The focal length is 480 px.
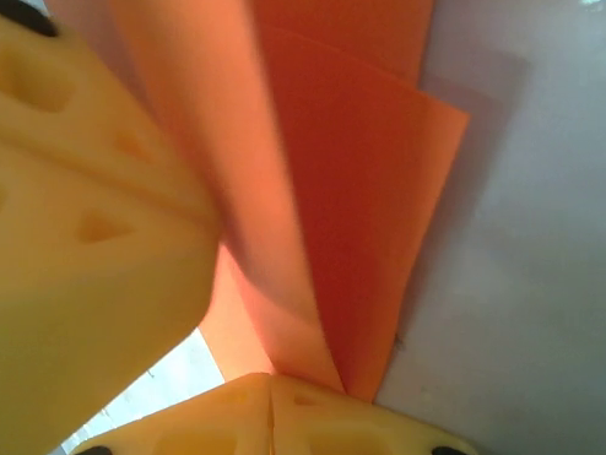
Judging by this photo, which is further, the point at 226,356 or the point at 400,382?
the point at 226,356

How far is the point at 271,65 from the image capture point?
6.3cm

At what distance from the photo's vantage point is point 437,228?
0.062 m

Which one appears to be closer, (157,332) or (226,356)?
(157,332)

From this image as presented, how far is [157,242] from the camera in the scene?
0.163ft

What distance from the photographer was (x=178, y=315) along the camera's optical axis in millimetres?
59

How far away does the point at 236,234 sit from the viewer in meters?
0.081

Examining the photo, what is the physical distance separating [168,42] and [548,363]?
0.067 metres

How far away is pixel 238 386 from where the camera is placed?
83 millimetres

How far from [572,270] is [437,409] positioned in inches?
1.14

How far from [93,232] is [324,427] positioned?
0.044 m

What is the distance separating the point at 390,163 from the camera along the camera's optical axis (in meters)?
0.063

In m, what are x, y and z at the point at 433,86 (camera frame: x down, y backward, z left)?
(-0.016, -0.057, -0.015)

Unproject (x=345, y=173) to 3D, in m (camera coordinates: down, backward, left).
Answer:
(-0.007, -0.067, -0.006)

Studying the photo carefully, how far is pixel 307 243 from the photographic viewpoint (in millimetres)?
74

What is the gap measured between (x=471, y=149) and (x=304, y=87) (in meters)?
0.023

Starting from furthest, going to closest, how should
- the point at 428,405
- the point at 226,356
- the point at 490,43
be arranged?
the point at 226,356 → the point at 428,405 → the point at 490,43

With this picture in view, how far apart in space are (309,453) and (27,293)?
4.2 cm

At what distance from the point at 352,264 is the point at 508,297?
0.022 metres

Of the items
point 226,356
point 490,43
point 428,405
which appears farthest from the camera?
point 226,356

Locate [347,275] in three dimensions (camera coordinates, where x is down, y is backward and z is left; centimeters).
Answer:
(0.7, -7.3, -0.7)

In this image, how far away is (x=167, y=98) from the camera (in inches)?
3.07
